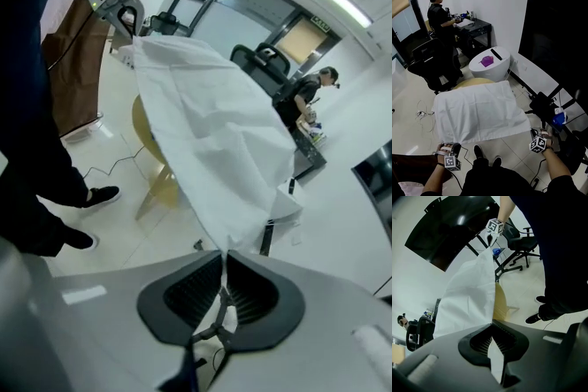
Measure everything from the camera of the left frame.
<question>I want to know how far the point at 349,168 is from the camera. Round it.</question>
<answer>66 cm.</answer>
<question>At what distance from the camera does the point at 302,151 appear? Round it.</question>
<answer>104 cm.</answer>
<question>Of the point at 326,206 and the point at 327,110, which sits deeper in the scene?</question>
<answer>The point at 327,110.</answer>
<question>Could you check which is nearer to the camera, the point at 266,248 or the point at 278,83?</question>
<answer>The point at 278,83.</answer>
